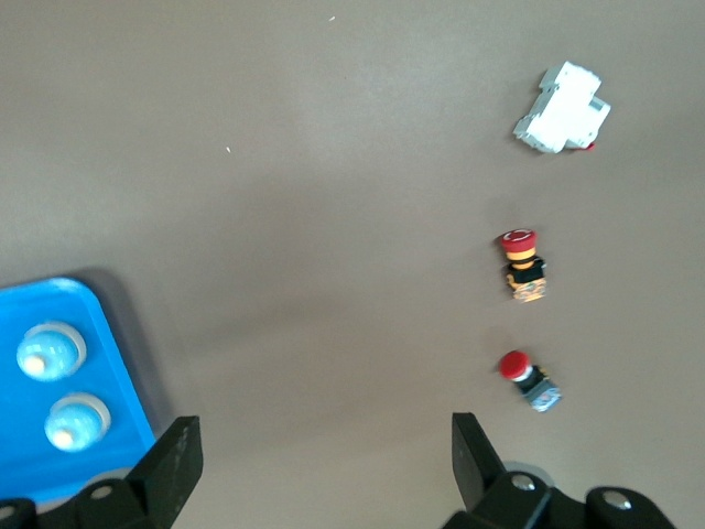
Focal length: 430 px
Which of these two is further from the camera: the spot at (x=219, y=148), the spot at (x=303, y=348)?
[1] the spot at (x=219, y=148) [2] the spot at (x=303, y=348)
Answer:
2
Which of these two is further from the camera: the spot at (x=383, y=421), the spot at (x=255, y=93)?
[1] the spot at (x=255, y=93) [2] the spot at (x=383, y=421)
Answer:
2
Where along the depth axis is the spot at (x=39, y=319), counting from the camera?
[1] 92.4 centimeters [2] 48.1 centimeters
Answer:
2
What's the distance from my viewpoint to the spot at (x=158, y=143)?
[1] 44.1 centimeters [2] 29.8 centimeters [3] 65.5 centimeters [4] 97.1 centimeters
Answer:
1
